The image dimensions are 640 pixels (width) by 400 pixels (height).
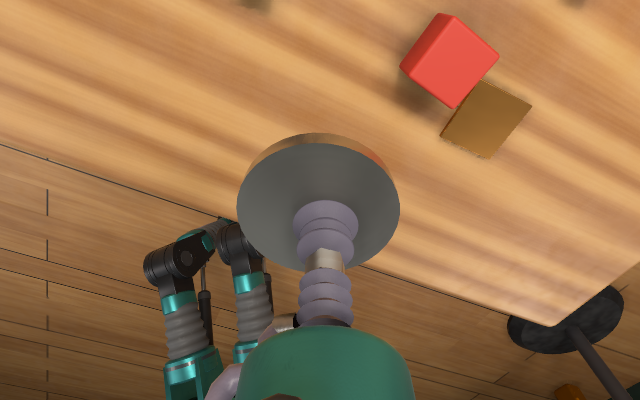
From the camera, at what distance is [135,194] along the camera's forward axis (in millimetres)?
1228

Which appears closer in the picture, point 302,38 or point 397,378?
point 397,378

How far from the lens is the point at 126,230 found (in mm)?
1320

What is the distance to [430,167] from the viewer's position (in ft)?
1.119

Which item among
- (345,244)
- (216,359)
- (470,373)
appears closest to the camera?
(345,244)

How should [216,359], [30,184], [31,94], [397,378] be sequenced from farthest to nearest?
[30,184] → [216,359] → [31,94] → [397,378]

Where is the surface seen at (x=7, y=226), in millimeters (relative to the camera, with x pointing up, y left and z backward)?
(-105, 1237, -1307)

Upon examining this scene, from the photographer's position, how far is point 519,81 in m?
0.295

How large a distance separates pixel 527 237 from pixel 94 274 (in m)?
1.655

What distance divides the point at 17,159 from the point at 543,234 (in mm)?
1530

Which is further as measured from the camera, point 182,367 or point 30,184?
point 30,184

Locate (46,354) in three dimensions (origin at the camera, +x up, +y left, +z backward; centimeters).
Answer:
(-83.2, 147.2, -177.8)

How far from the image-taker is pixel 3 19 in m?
0.267

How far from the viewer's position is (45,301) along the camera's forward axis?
60.93 inches

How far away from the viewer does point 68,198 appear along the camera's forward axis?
1237 millimetres

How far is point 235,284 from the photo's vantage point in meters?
0.751

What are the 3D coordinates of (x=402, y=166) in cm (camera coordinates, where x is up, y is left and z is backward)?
(3.5, -8.5, -34.0)

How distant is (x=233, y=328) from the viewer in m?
1.662

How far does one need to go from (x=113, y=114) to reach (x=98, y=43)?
0.061m

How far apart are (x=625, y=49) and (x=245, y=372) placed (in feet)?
1.259

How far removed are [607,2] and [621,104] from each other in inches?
3.79

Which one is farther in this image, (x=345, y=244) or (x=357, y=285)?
(x=357, y=285)

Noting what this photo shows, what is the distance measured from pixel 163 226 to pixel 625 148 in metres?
1.357
